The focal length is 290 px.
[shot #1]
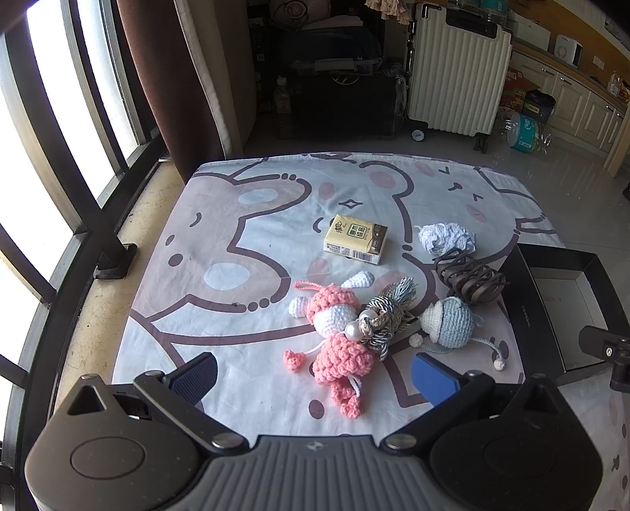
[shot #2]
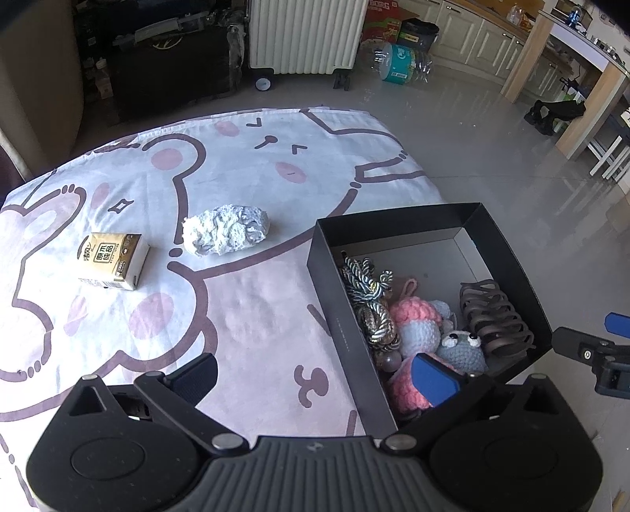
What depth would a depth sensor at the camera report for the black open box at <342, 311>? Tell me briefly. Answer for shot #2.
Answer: 8 inches from the camera.
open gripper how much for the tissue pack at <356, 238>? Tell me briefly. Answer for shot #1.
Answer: Maybe 3 inches.
